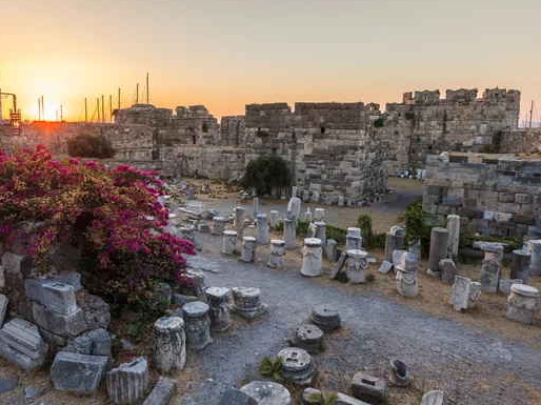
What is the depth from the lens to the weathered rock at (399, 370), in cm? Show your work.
Opposite edges: (399, 359), (399, 386)
True size across the line of sight ≈ 31.7 cm
Size in the image = 386 - 359 = 27 px
Focal length ≈ 410 px
Depth = focal length × true size / size in the image = 410 × 31.7 / 27 = 481.4 cm
